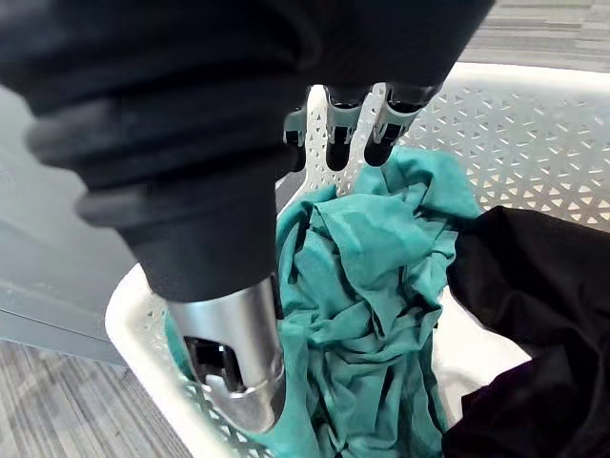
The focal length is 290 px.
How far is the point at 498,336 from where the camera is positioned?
0.740 ft

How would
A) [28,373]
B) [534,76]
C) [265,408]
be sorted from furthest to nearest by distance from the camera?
[28,373], [534,76], [265,408]

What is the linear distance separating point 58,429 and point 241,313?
3.721ft

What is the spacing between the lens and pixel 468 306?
241 mm

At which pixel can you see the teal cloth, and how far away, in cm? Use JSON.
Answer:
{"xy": [371, 276], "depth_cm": 21.9}

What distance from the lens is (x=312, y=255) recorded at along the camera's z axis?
0.223m

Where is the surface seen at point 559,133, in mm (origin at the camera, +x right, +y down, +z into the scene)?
(187, -76, 204)

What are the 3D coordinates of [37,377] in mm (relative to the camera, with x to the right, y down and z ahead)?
(-873, 463, 941)

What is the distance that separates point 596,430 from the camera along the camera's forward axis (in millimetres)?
142

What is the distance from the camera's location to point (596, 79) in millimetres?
173

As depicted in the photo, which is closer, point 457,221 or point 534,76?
point 534,76

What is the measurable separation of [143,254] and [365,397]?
183mm

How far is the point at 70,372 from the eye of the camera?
35.93 inches

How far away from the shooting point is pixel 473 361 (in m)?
0.220

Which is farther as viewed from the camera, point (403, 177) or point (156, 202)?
point (403, 177)

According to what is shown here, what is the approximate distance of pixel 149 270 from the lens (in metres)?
0.063

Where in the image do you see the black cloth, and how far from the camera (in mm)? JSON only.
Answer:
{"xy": [534, 286], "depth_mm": 216}

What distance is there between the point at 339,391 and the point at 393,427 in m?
0.044

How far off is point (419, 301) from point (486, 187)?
124 mm
